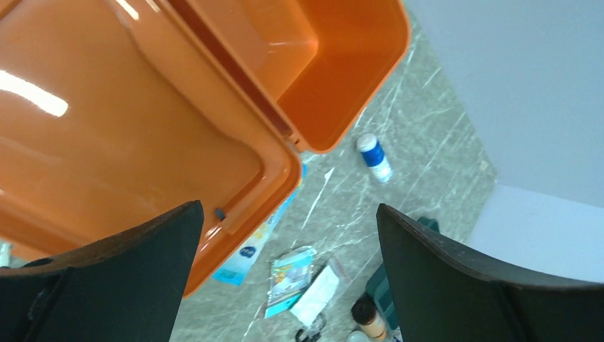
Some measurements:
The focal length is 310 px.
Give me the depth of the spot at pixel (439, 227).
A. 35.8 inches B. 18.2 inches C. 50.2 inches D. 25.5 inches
D.
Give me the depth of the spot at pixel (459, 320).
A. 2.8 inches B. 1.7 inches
A.
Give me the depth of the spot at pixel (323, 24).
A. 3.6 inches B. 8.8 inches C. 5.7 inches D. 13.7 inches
D.
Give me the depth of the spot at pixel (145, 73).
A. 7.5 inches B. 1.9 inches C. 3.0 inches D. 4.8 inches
A.
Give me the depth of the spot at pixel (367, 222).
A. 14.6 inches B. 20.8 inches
B.
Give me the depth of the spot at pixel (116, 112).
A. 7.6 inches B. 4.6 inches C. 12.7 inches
A.
